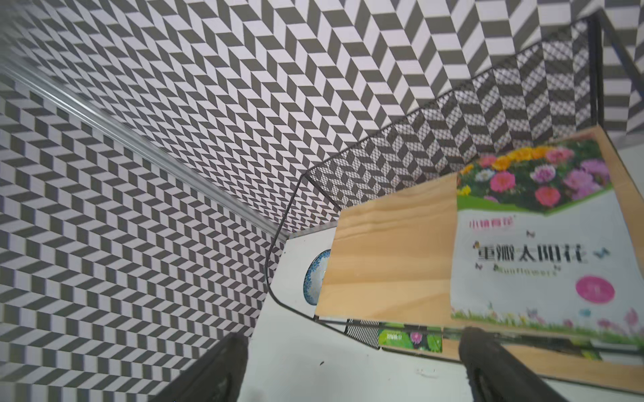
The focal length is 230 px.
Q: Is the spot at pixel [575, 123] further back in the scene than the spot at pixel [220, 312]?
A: No.
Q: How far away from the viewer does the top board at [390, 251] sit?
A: Around 236 mm.
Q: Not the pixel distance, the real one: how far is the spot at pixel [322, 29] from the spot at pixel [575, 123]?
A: Around 373 mm.
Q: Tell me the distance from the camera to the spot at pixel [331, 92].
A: Around 377 mm.
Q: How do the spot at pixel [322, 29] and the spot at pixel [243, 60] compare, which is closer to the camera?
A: The spot at pixel [322, 29].
